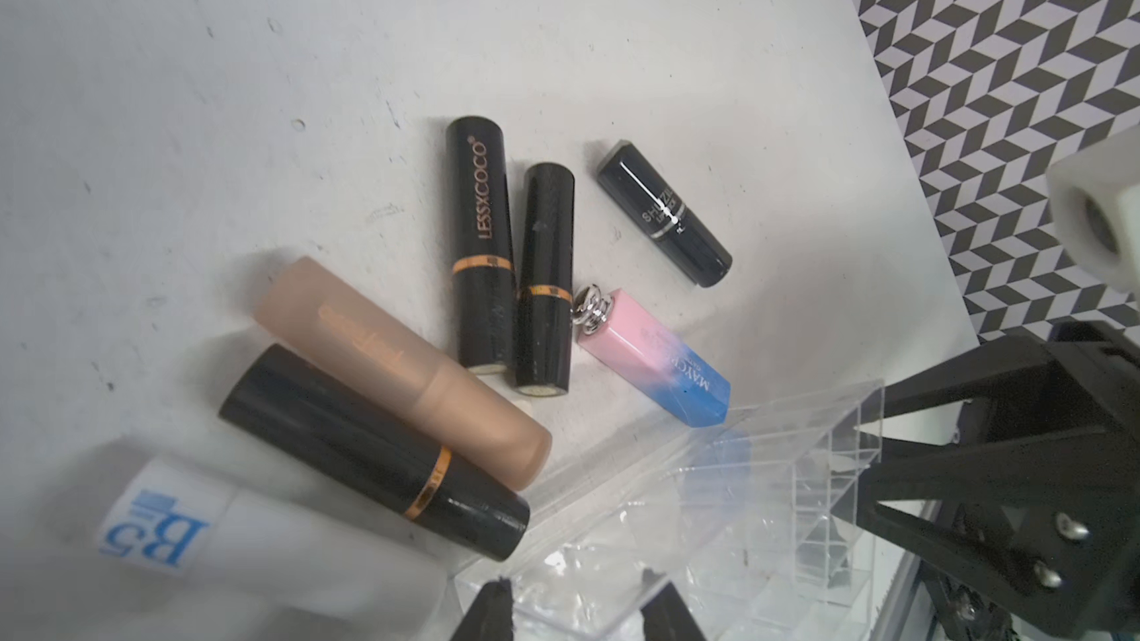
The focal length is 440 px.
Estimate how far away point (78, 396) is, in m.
0.09
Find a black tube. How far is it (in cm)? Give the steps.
Pixel: (290, 405)
Endpoints: (242, 376), (523, 532)
Size in pixels = √((523 - 242)² + (532 - 376)²) = 321 px
Physical size ≈ 8.3 cm
Depth = focal length · physical size / size in pixels = 440 · 8.3 / 321 = 11.4 cm
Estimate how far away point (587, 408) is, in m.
0.17
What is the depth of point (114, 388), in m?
0.10
